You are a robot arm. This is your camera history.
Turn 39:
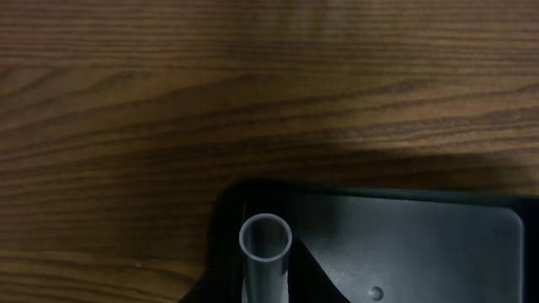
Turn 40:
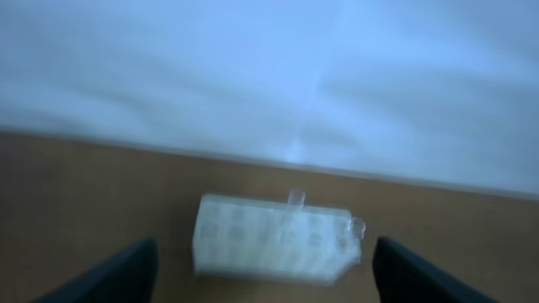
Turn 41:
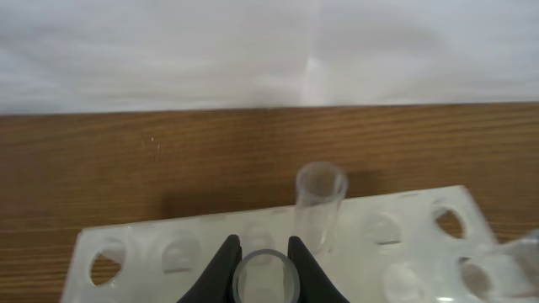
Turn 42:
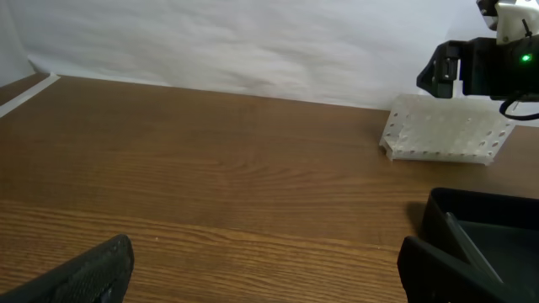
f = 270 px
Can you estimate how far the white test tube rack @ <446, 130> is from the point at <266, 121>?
~29.8 cm
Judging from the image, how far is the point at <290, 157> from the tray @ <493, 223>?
~27.1 cm
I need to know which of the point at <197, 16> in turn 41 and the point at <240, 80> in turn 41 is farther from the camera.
The point at <240, 80> in turn 41
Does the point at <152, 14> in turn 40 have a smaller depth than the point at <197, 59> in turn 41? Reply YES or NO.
NO
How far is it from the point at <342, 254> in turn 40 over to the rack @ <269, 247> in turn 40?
~8.5 cm
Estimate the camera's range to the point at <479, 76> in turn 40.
~34.5 cm
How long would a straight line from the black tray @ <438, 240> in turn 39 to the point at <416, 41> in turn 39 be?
~12.4 cm
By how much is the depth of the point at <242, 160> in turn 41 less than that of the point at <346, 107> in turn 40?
14.3 cm
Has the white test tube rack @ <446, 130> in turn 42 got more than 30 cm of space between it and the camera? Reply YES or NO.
YES
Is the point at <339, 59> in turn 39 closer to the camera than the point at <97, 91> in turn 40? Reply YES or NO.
YES
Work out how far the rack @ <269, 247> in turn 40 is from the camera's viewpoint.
~29.9 cm
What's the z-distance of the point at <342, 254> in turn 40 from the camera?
~31.2 cm
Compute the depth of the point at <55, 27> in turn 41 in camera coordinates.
~21.2 cm
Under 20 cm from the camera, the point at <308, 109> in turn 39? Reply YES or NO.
YES
